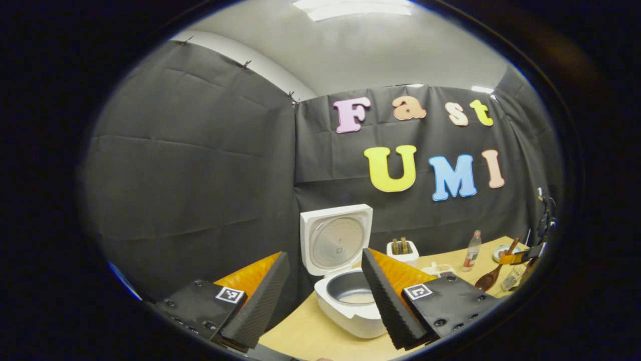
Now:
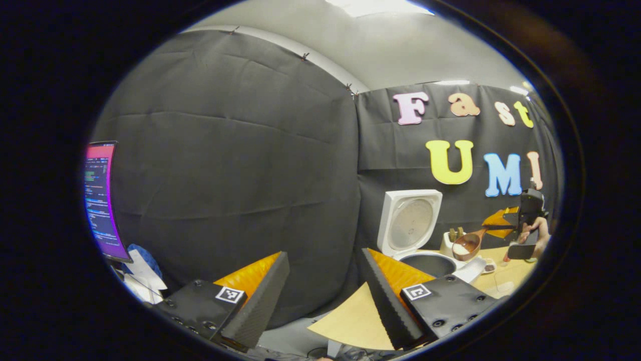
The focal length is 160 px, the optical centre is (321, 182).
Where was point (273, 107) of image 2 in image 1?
[200, 122]
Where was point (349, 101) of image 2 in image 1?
[288, 111]
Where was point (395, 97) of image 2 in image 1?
[336, 104]
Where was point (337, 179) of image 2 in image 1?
[271, 193]
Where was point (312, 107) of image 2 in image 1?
[244, 119]
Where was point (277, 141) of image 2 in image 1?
[203, 159]
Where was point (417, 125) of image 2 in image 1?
[356, 132]
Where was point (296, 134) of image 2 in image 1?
[224, 149]
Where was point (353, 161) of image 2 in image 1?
[289, 174]
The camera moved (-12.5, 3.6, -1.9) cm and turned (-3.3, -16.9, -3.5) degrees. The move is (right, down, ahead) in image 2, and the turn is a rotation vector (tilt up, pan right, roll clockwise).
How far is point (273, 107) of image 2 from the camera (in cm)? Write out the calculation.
In image 1: (200, 122)
Lens distortion: too large to triangulate
Estimated depth ≈ 66.3 cm
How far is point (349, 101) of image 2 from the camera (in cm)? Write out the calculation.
In image 1: (288, 111)
Lens distortion: too large to triangulate
Estimated depth ≈ 122.9 cm
